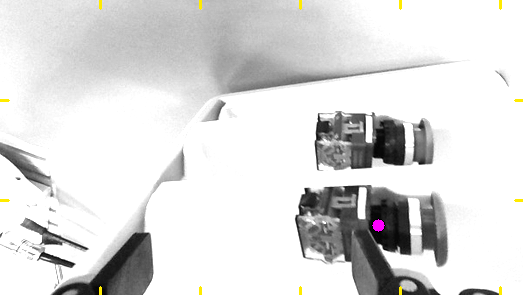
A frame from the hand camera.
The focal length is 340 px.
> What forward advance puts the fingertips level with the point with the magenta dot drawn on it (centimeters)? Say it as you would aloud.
One centimetre
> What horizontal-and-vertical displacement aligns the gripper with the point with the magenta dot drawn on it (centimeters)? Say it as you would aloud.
Right by six centimetres, then up by zero centimetres
